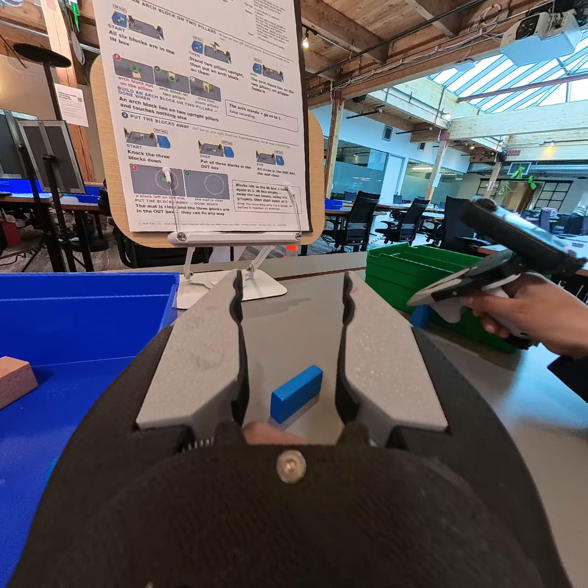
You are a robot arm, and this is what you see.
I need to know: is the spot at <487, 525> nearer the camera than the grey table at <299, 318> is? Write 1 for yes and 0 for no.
1
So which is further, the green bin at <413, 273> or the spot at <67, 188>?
The spot at <67, 188>.
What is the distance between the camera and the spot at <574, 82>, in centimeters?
About 477.5 cm from the camera.
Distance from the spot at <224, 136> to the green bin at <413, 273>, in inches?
About 15.2 in apart.
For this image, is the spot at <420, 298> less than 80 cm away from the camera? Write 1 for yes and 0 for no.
1
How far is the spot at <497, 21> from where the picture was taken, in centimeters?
I'd say 316.7 cm.
